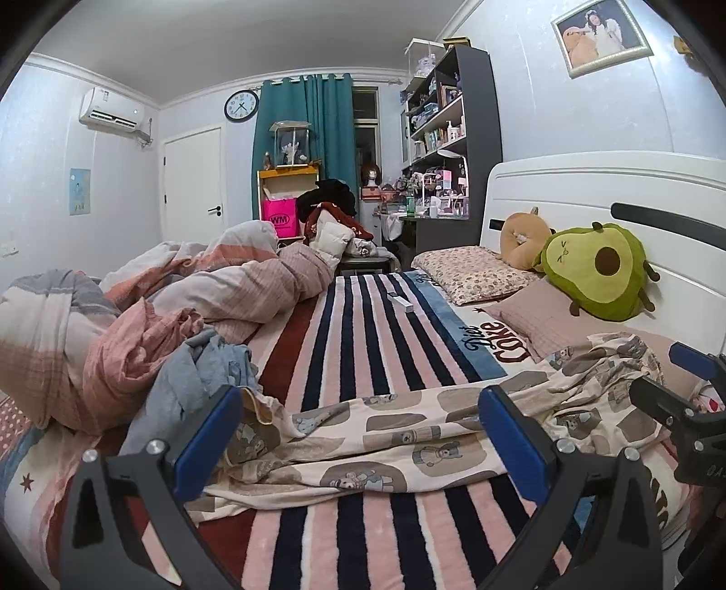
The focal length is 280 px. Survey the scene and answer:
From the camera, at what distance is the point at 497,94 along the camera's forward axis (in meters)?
1.239

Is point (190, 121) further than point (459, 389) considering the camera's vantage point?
Yes

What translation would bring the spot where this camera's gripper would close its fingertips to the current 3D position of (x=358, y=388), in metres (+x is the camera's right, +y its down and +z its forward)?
(-0.005, 0.135, 0.418)

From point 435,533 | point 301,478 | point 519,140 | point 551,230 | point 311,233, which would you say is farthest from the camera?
point 311,233

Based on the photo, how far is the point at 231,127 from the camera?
96.74 inches

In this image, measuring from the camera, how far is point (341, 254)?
2004 millimetres

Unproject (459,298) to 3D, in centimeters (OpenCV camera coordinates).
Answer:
(35.2, -2.4, 95.1)

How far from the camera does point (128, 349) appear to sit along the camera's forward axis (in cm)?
29.1

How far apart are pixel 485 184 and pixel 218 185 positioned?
9.092ft

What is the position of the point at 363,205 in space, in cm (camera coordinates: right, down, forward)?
(2.4, -110.5, 296.1)

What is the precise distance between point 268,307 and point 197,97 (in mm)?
3396

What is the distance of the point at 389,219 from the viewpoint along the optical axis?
6.623 ft

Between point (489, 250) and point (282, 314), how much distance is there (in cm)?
113.7

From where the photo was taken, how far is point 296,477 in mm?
310

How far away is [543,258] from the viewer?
745mm

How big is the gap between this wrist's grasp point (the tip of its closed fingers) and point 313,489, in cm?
26.8

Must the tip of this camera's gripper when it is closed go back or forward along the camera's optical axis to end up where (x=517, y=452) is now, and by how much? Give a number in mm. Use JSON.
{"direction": "back", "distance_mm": 53}

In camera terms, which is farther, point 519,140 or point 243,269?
point 519,140

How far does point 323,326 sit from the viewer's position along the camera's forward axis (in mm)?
852

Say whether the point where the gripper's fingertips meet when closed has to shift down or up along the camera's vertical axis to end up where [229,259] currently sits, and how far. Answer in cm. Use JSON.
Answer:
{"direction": "up", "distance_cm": 17.4}

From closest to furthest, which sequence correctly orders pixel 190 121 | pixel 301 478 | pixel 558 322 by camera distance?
pixel 301 478 → pixel 558 322 → pixel 190 121

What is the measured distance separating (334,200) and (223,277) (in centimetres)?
159.4

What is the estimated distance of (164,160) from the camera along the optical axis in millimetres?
2449

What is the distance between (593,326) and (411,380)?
504 mm

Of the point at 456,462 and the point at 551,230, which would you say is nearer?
the point at 456,462

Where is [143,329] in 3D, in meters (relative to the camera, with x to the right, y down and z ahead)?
(-0.370, 0.041, 0.365)

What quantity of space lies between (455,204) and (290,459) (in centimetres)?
193.2
